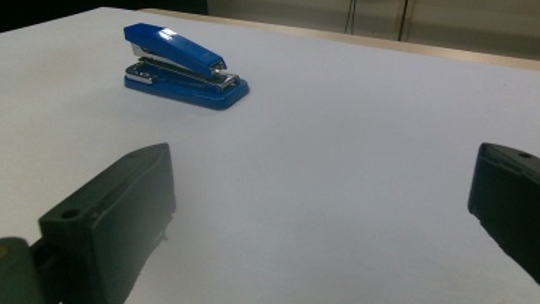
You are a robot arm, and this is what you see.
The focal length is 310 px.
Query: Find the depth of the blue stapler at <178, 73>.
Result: Approximately 11.8 inches
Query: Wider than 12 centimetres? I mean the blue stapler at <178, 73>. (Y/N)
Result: N
